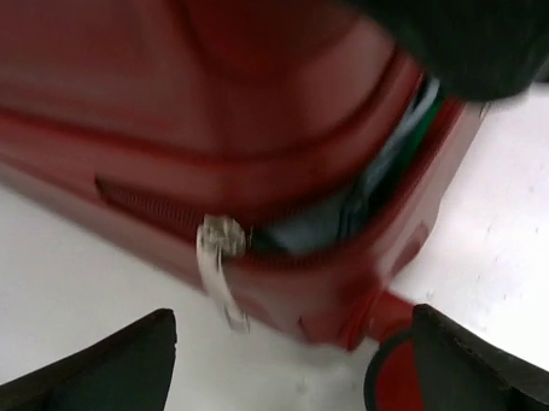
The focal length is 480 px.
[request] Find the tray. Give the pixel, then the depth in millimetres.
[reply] No tray in view, so I can't say.
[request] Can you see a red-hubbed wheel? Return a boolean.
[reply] true
